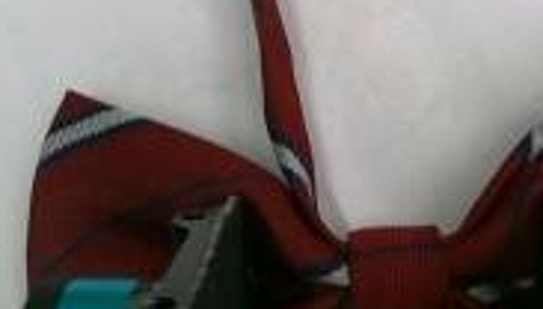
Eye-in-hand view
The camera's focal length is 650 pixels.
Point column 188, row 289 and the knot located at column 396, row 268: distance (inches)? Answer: Point column 188, row 289 and the knot located at column 396, row 268 are 1.3 in apart.
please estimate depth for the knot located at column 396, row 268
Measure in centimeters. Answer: The knot located at column 396, row 268 has a depth from the camera of 8.9 cm.
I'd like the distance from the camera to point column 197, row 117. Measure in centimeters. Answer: Point column 197, row 117 sits 12.8 cm from the camera.
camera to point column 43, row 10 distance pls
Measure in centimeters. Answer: The distance between the lens and point column 43, row 10 is 13.9 cm.
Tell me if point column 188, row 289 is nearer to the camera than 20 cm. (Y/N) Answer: Y
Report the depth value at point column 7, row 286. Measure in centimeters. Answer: Point column 7, row 286 lies at roughly 12.4 cm from the camera.
